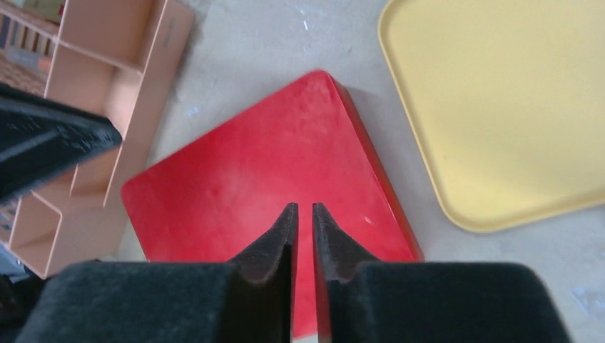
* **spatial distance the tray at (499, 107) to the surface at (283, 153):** 0.19 m
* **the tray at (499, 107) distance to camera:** 0.26 m
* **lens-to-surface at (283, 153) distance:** 0.26 m
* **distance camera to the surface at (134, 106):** 0.33 m
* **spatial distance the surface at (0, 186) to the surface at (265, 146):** 0.17 m
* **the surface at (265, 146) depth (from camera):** 0.26 m
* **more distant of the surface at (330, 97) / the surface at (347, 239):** the surface at (330, 97)
